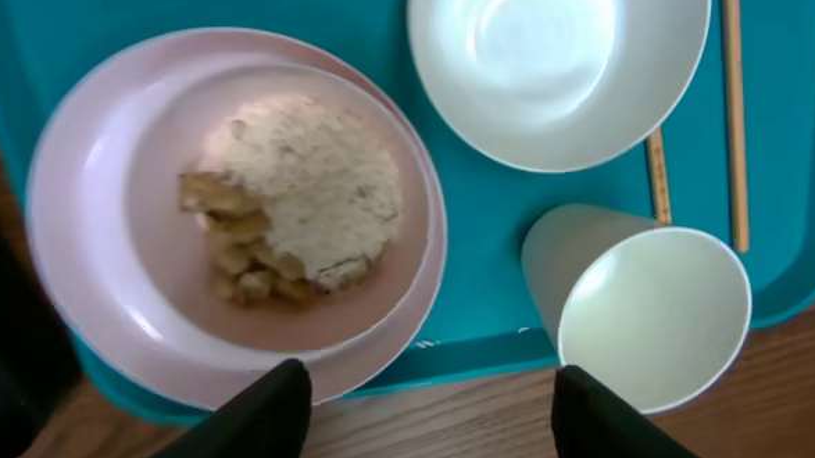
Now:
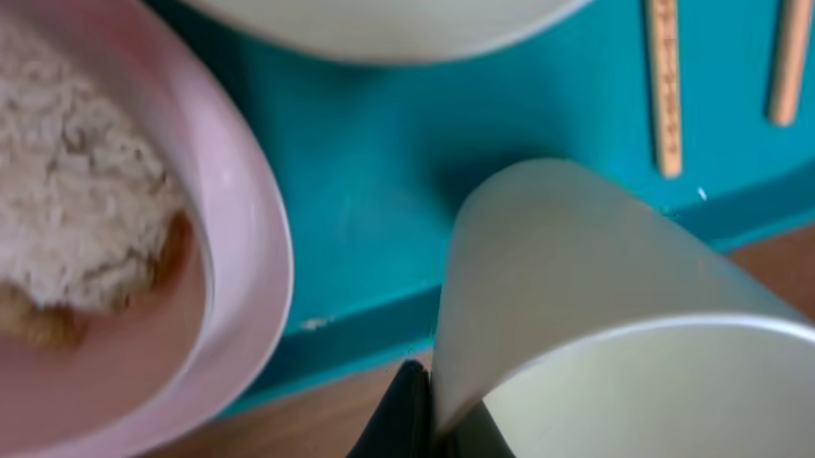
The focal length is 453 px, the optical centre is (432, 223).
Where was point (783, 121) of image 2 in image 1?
[742, 249]
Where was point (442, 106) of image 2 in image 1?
[532, 209]
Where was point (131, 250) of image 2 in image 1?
[363, 253]
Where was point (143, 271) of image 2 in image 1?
[364, 267]
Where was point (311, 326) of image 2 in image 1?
[423, 345]
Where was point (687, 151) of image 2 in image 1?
hidden
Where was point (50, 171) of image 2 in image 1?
[350, 202]
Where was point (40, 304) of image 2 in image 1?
[307, 275]
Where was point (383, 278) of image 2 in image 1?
[477, 317]
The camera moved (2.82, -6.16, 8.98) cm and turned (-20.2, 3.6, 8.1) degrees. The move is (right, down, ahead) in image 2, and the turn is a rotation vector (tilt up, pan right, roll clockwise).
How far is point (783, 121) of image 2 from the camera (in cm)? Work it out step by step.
Match in image 1: (742, 249)
Lens distortion: small
Corrected for the turn = (742, 249) rotated by (20.2, -3.6, -8.1) degrees = (708, 44)
Parallax in y = 44 − 121 = -77 px
Pixels from centre = 44 − 223 = -179 px
Depth = (focal length × move down − pixels from centre × move ahead) ÷ parallax = (453 × (-6.16) − (-179) × 8.98) ÷ (-77) = (-2790.48 − (-1607.42)) ÷ (-77) = -1183.06 ÷ (-77) = 15.4 cm
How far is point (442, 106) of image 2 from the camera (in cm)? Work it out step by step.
Match in image 1: (532, 209)
Lens distortion: small
Corrected for the turn = (532, 209) rotated by (20.2, -3.6, -8.1) degrees = (494, 28)
Parallax in y = 28 − 106 = -78 px
Pixels from centre = 28 − 223 = -195 px
Depth = (focal length × move down − pixels from centre × move ahead) ÷ parallax = (453 × (-6.16) − (-195) × 8.98) ÷ (-78) = (-2790.48 − (-1751.1)) ÷ (-78) = -1039.38 ÷ (-78) = 13.3 cm
